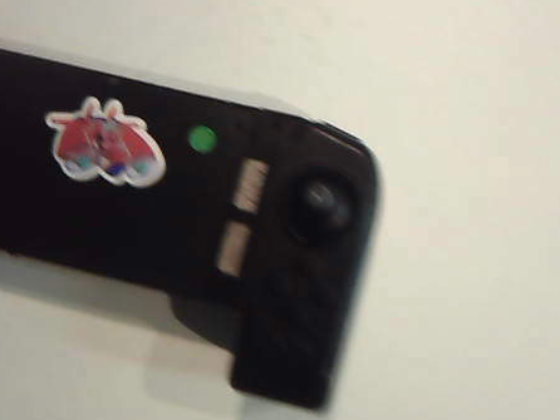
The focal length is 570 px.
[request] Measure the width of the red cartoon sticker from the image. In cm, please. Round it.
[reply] 4
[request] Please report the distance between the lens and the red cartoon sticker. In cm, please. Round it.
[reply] 23
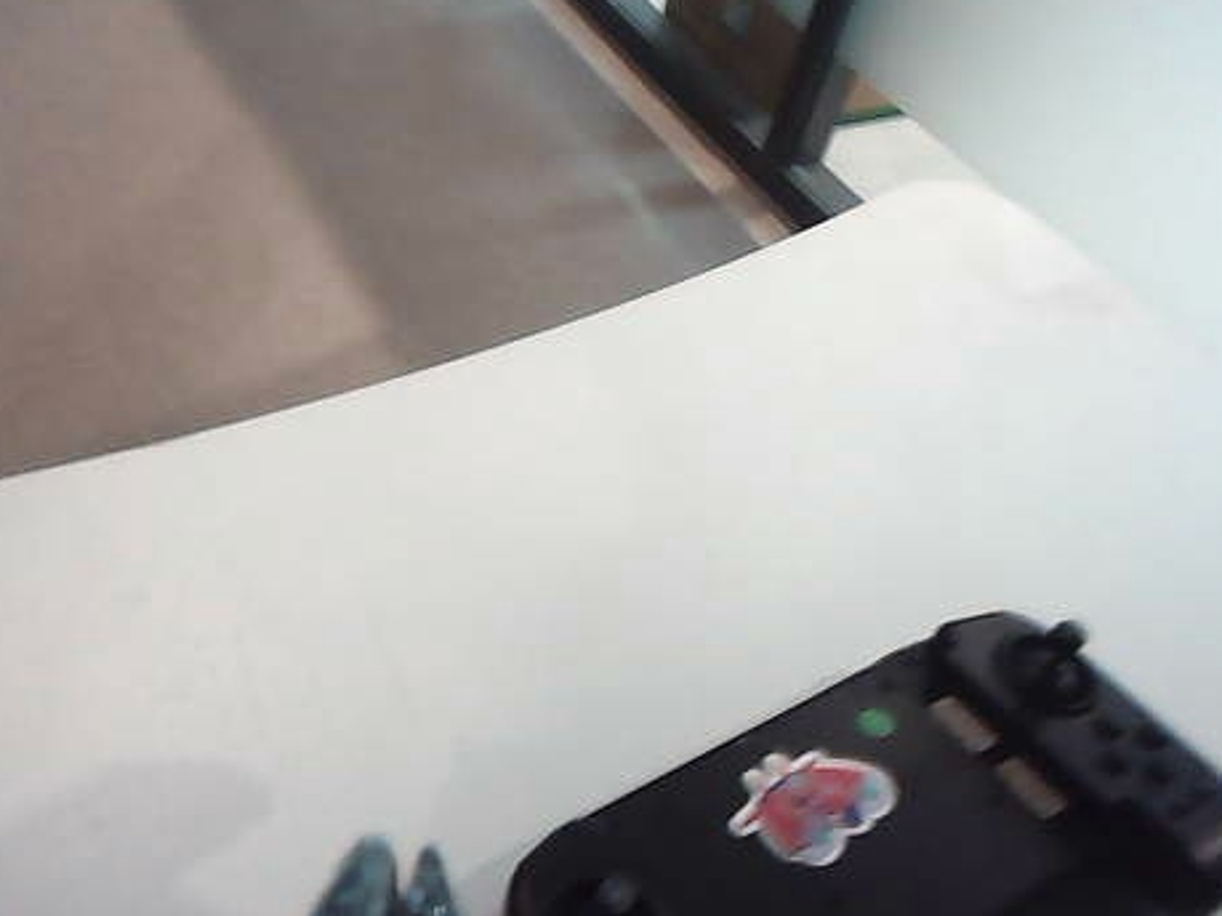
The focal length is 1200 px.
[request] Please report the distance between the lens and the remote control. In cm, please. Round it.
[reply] 36
